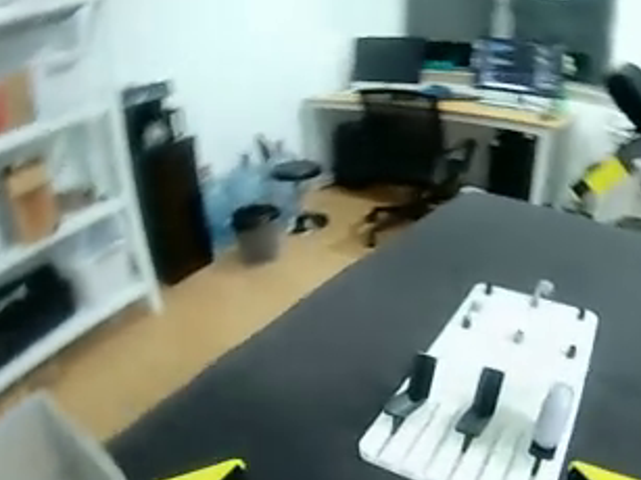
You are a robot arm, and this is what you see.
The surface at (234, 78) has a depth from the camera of 99.2 in.
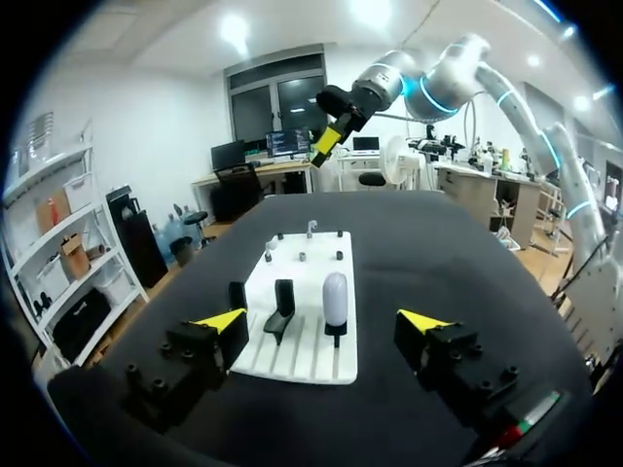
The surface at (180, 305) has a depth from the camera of 9.9 in.
